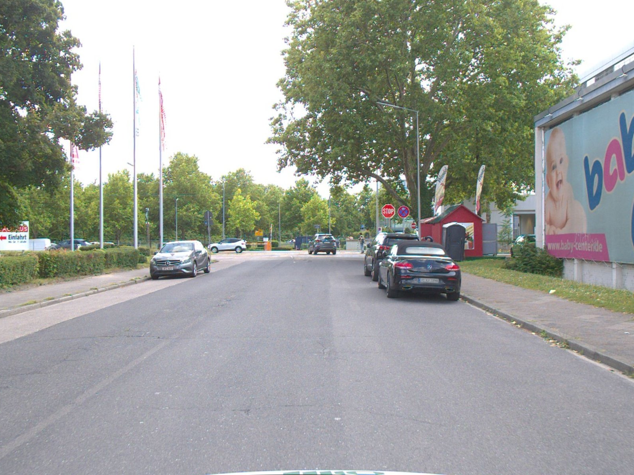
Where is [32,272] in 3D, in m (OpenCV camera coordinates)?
(-9.15, 1.06, 20.36)

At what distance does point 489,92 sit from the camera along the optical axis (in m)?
38.6

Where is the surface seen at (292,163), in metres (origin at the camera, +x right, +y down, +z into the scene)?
(-1.81, -5.15, 46.69)

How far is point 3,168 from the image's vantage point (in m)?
33.9

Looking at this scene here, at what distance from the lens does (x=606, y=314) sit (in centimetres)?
1214

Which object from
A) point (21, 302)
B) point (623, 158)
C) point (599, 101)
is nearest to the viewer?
point (21, 302)

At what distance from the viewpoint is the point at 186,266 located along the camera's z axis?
2509 cm

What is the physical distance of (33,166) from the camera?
31.7m

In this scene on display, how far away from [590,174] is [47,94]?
30.2 metres

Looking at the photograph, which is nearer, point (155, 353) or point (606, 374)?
point (606, 374)

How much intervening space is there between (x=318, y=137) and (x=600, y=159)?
70.5 feet

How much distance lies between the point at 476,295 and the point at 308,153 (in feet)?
109

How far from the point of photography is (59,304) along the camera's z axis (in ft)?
54.1

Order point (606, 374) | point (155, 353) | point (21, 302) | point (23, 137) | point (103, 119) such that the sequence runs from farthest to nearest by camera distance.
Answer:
point (103, 119) > point (23, 137) > point (21, 302) > point (155, 353) > point (606, 374)

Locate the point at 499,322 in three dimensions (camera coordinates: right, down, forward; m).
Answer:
(3.42, 1.52, 12.06)

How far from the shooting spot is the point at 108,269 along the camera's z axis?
89.8ft

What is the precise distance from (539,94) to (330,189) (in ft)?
58.8

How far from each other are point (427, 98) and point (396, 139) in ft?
12.6

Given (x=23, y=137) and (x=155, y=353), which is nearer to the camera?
(x=155, y=353)

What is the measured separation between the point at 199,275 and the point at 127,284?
464 centimetres

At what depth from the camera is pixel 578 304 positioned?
1383 cm

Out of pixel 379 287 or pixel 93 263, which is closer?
pixel 379 287

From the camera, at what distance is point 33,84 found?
36.1 m
